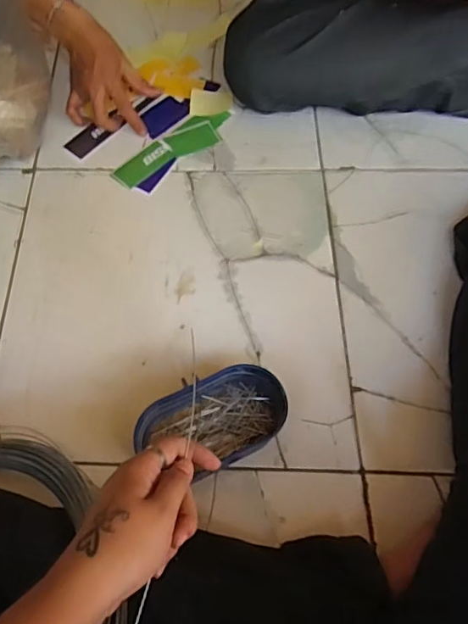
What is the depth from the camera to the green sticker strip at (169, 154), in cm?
71.1
